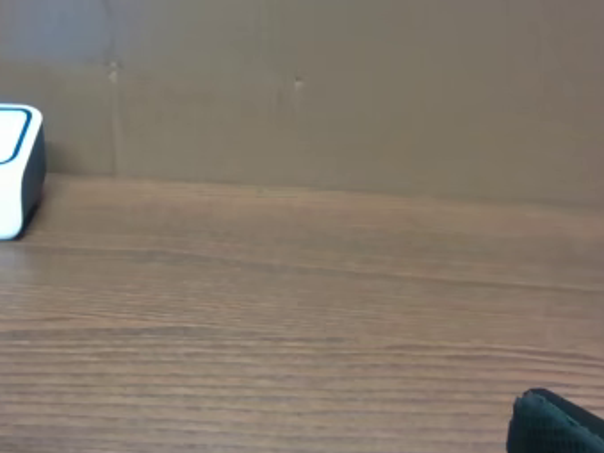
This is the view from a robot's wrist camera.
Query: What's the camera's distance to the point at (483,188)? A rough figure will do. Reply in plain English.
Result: It's 0.64 m away.
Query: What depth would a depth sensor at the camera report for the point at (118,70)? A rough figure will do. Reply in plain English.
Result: I'd estimate 0.58 m.
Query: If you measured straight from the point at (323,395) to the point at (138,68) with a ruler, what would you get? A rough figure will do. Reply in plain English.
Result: The distance is about 0.38 m.
